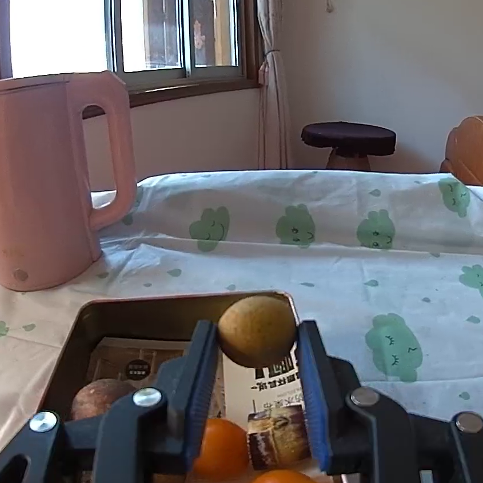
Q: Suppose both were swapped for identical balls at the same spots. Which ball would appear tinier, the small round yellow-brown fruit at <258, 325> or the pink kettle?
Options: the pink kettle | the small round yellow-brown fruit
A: the pink kettle
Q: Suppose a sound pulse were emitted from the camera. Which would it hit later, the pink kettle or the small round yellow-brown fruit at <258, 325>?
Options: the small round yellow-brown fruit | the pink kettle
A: the pink kettle
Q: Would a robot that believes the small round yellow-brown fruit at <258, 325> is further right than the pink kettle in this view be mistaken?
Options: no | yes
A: no
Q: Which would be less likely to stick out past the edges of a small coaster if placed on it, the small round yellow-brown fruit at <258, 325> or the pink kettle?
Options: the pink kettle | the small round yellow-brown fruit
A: the small round yellow-brown fruit
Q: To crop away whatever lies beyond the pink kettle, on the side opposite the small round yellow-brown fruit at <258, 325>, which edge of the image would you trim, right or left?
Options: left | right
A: left
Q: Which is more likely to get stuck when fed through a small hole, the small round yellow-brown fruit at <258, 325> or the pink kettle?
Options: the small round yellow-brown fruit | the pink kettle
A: the pink kettle
